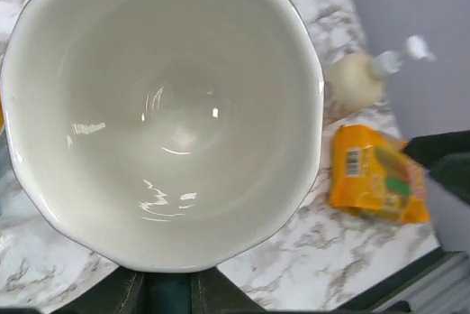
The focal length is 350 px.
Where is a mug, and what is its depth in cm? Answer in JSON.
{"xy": [162, 102], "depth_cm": 11.5}
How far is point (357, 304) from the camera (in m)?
0.560
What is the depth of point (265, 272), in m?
0.498
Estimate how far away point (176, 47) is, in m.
0.100
